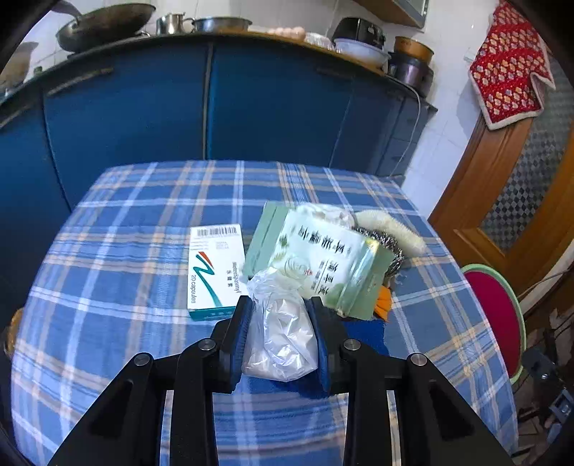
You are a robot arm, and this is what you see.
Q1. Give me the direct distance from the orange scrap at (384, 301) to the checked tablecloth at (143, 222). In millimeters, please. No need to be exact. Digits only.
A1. 269

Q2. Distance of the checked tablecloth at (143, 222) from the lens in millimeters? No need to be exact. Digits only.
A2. 219

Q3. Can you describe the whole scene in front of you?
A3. You are facing a covered table with a white box, a green and white package with black lettering, a crumpled whitish plastic item and some other small things gathered on it. Behind the table are dark blue cabinets with pots and pans on top. On the right there is a brown wooden door or panel with a red patterned cloth hanging near its top.

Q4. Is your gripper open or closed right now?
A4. Partly closed, around crumpled plastic

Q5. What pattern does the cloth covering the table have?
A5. It has a blue and white checked pattern.

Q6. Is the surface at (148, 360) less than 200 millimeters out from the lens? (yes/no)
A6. yes

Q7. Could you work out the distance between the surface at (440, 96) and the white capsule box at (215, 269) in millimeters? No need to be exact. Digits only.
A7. 1460

